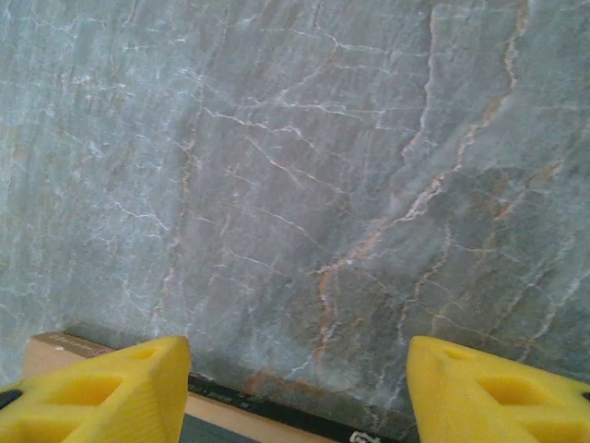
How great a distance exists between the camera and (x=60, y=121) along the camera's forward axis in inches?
6.57

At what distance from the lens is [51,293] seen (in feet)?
0.566

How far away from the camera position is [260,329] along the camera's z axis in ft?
0.398

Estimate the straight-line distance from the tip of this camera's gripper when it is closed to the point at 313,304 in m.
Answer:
0.022

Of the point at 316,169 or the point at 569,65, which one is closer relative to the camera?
the point at 569,65

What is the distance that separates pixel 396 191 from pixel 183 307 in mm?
89

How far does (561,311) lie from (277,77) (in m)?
0.102

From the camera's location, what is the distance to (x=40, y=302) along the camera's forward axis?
176 millimetres

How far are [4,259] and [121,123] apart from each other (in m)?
0.111

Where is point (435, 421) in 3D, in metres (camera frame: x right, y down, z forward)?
(0.029, 0.044, 0.077)

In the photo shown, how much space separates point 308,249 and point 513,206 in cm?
5.8

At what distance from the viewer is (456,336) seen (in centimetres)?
9.5

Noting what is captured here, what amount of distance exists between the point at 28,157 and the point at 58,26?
0.212 feet

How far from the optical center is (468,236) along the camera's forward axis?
0.094 metres

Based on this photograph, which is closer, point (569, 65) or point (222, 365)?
point (569, 65)

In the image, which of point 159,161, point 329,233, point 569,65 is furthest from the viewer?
point 159,161

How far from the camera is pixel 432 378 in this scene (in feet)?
0.257

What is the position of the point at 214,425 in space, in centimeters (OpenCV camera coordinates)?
(-2.7, 6.6, 11.4)

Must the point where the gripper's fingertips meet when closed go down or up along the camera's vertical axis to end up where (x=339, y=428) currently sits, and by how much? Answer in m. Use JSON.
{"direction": "down", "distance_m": 0.027}

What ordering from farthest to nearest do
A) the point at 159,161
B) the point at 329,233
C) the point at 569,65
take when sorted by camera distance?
1. the point at 159,161
2. the point at 329,233
3. the point at 569,65

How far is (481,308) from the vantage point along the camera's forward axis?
93 mm

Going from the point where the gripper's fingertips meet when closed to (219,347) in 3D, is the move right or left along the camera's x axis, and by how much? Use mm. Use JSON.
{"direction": "left", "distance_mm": 29}

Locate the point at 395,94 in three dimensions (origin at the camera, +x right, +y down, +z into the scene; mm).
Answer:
(27, -35, 101)

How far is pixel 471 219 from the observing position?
0.093 m

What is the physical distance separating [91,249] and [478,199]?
15.4cm

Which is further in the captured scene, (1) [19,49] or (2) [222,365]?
(1) [19,49]

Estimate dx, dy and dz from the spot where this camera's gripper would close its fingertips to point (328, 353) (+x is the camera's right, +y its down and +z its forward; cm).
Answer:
(0.9, 0.6, 1.8)
